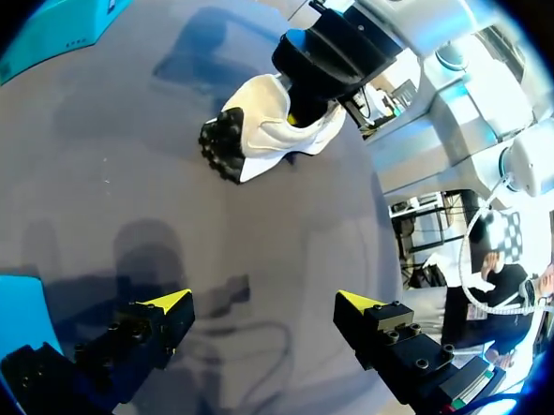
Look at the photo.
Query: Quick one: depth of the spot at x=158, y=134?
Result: It's roughly 19.5 centimetres from the lens.
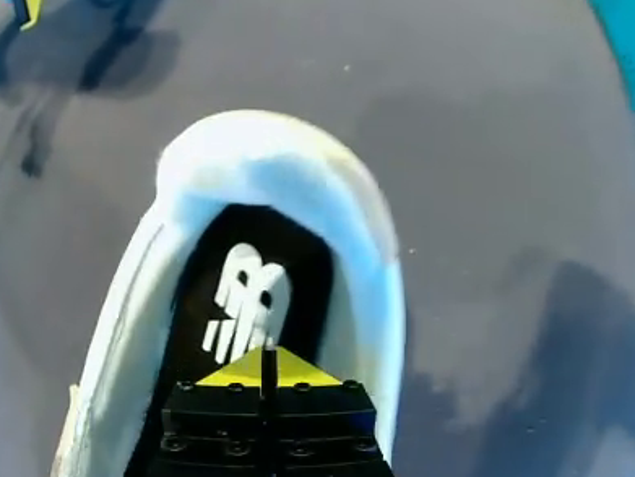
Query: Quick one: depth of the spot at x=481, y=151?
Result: It's roughly 19.0 centimetres from the lens.
